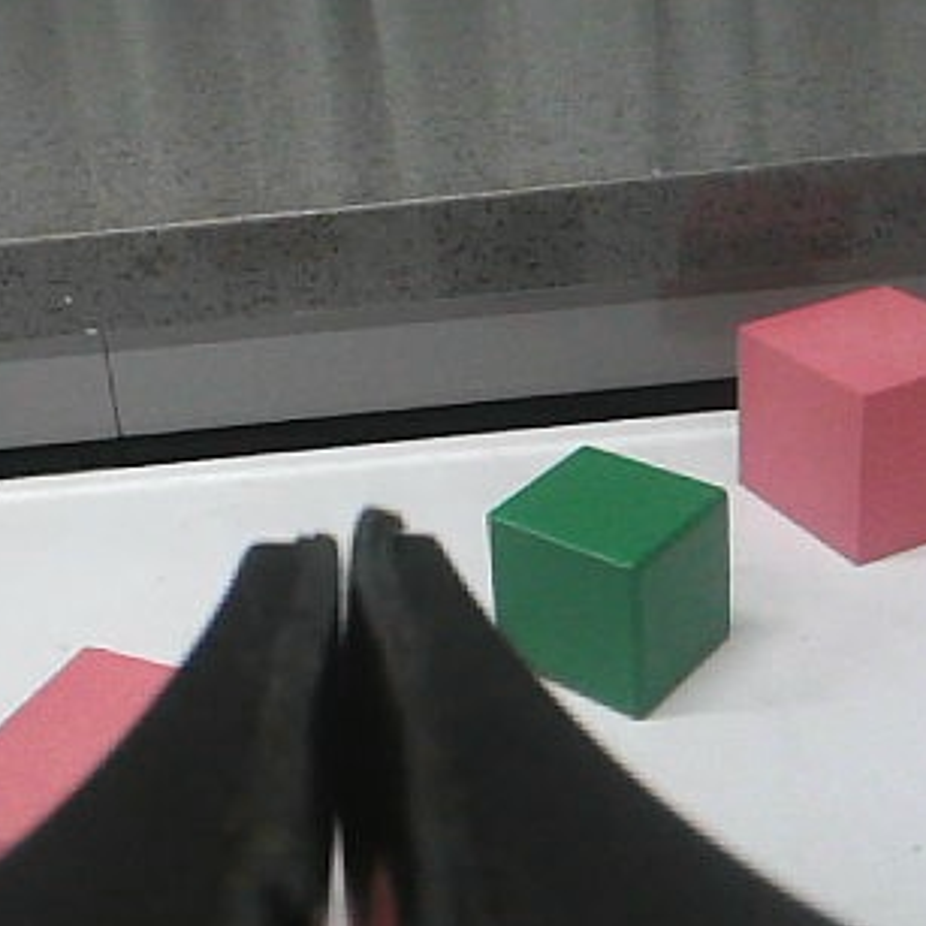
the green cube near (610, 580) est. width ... 67 mm.
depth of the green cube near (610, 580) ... 394 mm.
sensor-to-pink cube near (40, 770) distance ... 323 mm.
